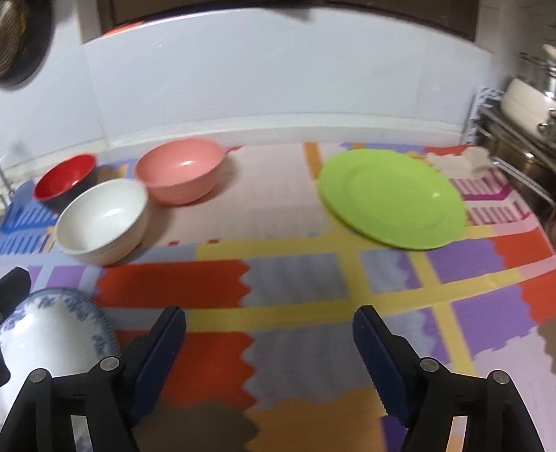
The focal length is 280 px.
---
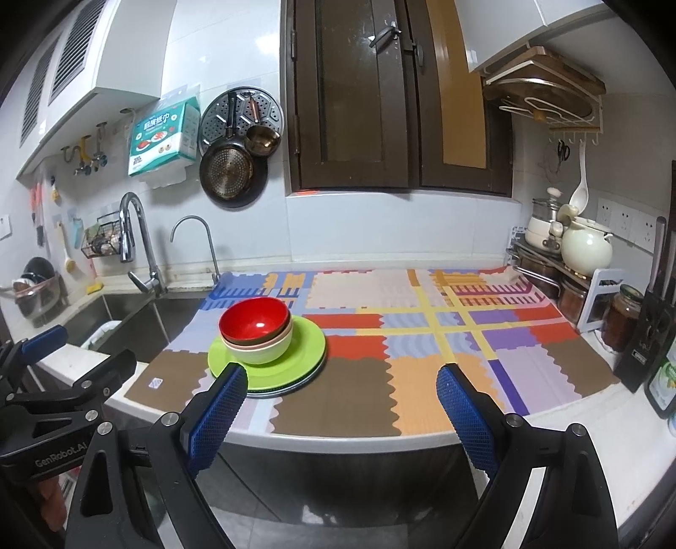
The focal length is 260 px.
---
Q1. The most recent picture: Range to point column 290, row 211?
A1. 0.739 m

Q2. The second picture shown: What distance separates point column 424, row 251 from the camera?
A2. 0.782 m

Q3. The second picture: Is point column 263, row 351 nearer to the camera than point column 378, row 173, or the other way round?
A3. Point column 263, row 351

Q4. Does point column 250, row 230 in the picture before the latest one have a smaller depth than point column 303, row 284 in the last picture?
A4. Yes

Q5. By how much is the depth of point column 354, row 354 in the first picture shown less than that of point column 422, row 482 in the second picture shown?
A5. 0.242 m

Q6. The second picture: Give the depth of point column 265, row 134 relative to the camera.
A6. 0.598 m

